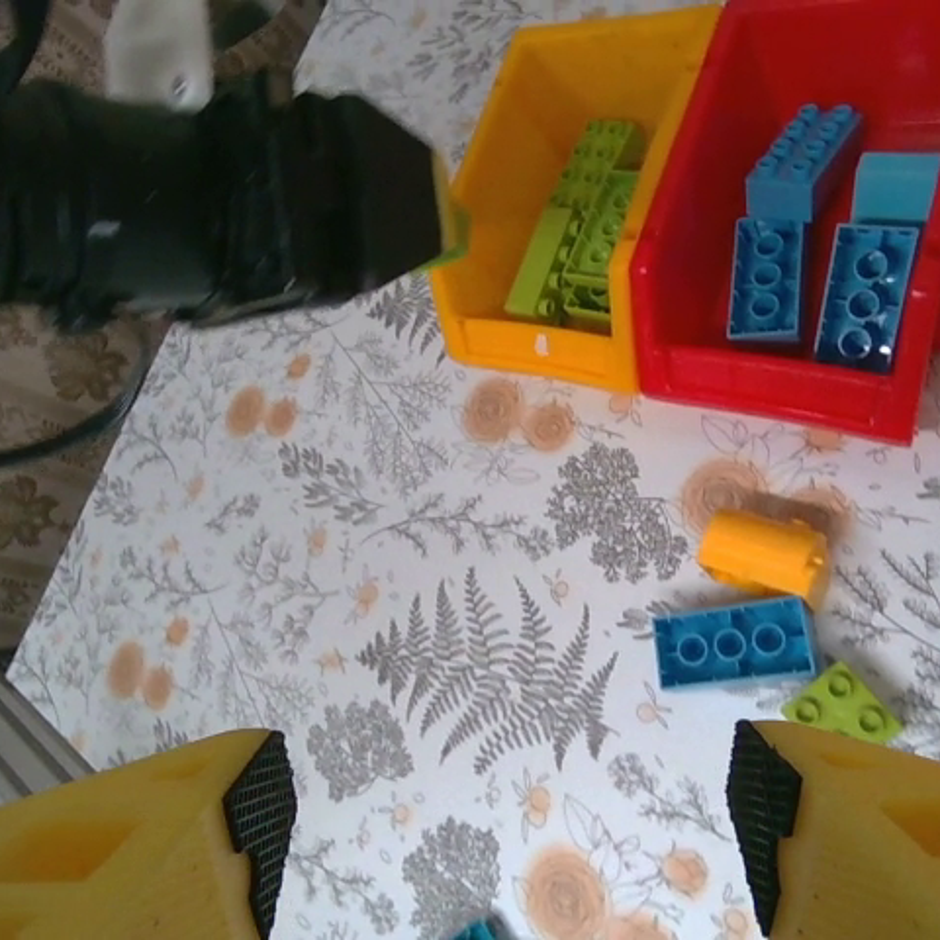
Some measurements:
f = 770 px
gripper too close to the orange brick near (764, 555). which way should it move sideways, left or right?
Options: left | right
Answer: left
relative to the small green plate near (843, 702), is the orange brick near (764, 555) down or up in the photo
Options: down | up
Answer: up
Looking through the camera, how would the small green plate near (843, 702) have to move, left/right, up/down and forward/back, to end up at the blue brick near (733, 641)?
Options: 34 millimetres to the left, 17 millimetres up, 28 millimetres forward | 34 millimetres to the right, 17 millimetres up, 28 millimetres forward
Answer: 34 millimetres to the left, 17 millimetres up, 28 millimetres forward
